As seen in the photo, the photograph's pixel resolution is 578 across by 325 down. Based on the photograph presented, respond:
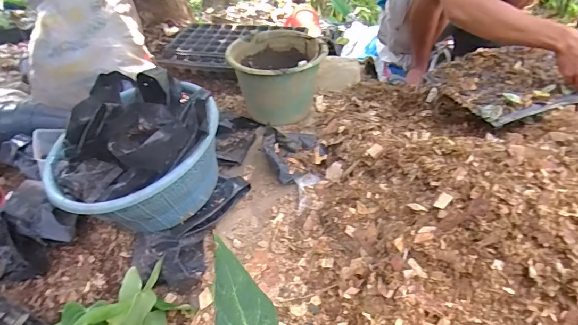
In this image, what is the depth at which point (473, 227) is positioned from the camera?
614mm

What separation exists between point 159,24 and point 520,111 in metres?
1.467

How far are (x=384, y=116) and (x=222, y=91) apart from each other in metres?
0.651

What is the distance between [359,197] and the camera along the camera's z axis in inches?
31.82

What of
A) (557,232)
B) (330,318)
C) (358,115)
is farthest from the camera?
(358,115)

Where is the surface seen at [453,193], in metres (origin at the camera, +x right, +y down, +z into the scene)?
(0.289, 0.055, 0.659)

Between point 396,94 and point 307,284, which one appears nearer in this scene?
point 307,284

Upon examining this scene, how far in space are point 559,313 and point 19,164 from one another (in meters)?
1.279

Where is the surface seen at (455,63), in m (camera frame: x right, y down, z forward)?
(0.453, -0.269, 1.015)

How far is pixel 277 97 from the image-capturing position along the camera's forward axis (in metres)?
1.097

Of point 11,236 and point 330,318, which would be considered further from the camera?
point 11,236

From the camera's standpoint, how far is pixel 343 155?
919mm

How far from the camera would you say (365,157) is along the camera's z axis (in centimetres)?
88.2

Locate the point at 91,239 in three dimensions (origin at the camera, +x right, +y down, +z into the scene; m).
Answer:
(-0.469, 0.182, 0.887)

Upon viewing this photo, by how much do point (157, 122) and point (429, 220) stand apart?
51.6cm

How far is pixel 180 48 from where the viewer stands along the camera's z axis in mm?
1450

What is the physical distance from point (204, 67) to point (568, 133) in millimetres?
1112

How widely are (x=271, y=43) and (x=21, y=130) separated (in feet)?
2.639

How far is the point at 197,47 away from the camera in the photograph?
143.8 centimetres

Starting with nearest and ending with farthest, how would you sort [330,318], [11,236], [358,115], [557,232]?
[557,232] < [330,318] < [11,236] < [358,115]

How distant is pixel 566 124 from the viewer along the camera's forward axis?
0.812 m

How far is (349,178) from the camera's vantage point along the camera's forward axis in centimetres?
89.5
